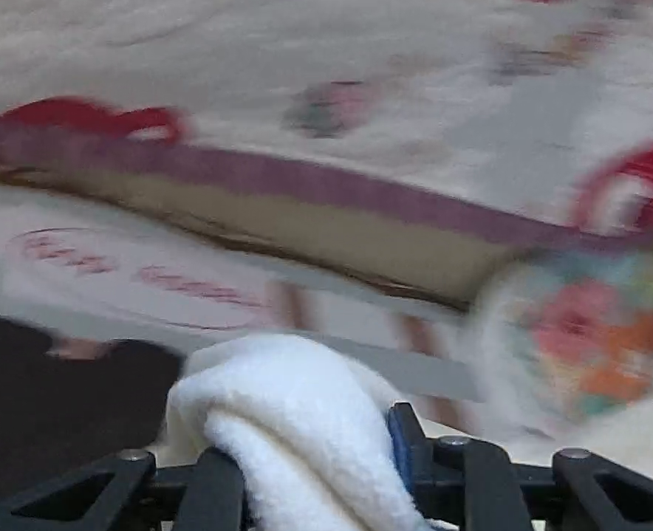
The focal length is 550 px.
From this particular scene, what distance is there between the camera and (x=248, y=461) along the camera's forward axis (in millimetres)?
91

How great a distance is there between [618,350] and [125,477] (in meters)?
0.887

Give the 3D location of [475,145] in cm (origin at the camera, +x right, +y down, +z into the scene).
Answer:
(16.3, -13.3, 58.9)

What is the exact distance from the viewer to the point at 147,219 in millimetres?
568

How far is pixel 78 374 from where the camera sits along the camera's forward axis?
405 millimetres

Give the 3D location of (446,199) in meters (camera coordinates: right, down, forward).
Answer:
(0.137, -0.077, 0.624)

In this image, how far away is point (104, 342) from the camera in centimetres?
44.0

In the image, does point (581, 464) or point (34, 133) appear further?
point (34, 133)

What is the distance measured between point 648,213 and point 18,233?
0.747m

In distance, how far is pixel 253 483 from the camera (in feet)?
0.291

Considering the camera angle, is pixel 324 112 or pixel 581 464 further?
pixel 324 112

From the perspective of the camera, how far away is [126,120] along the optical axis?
48.0 cm

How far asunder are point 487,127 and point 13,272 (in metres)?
0.496

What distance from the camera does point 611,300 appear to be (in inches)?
30.58

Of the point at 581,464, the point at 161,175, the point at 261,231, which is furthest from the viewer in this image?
the point at 261,231

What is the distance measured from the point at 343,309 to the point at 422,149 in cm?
21.0

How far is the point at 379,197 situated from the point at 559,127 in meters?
0.230

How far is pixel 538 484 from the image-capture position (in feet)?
0.282

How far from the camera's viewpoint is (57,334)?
416mm

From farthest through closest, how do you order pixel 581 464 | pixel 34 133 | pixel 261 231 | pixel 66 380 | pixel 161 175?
1. pixel 261 231
2. pixel 161 175
3. pixel 34 133
4. pixel 66 380
5. pixel 581 464

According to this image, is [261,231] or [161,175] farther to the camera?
[261,231]

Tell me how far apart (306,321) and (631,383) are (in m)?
0.538

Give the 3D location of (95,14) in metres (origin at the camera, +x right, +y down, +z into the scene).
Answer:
(-0.194, -0.211, 0.402)
